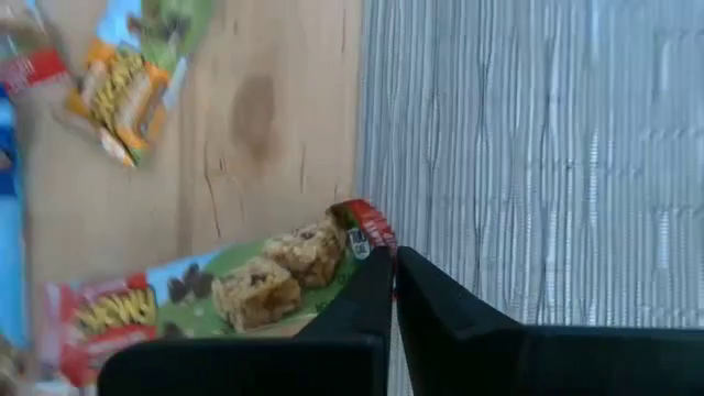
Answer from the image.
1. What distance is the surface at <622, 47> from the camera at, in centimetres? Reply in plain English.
The camera is separated from the surface at <622, 47> by 11.7 centimetres.
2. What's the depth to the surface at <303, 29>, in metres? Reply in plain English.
The range from the camera to the surface at <303, 29> is 0.133 metres.
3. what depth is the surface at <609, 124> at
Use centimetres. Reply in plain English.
In camera coordinates, the surface at <609, 124> has a depth of 11.6 centimetres.
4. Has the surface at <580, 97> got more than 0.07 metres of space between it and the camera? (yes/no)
yes
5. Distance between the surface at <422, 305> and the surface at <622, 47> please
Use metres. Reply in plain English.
The direct distance between the surface at <422, 305> and the surface at <622, 47> works out to 0.113 metres.
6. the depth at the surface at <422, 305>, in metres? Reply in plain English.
The surface at <422, 305> appears at a camera distance of 0.069 metres.
